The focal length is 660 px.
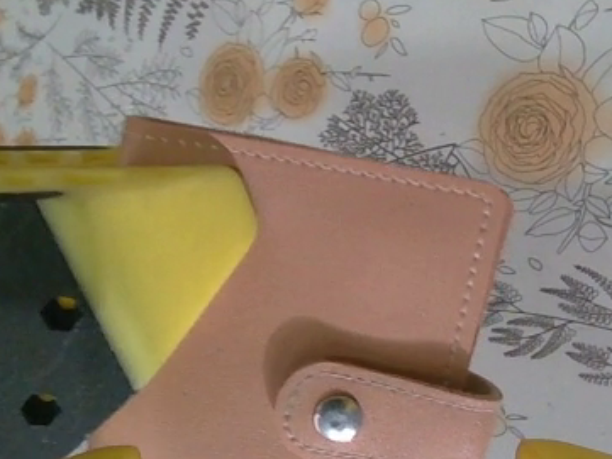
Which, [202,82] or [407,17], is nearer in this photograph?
[407,17]

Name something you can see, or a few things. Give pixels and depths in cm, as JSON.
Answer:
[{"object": "card holder", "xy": [351, 259], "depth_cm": 12.8}]

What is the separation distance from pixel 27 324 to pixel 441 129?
7.00 inches

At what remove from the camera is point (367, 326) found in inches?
5.07

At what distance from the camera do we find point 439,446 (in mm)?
124

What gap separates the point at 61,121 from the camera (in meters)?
0.39

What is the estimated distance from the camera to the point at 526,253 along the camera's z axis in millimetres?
225

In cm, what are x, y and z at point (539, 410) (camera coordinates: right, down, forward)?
(7.8, 6.1, 22.0)

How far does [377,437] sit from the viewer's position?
124 mm

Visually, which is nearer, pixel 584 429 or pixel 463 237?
pixel 463 237

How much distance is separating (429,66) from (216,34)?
0.388ft

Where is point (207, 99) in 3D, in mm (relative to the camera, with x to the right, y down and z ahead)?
(-47, -63, 320)

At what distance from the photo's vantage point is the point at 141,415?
0.14 m

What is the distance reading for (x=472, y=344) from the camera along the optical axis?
12.7cm

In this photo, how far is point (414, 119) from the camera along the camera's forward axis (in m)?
0.25

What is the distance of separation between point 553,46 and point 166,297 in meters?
0.17

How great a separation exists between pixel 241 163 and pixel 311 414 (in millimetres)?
49

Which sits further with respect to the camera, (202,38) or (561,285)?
(202,38)
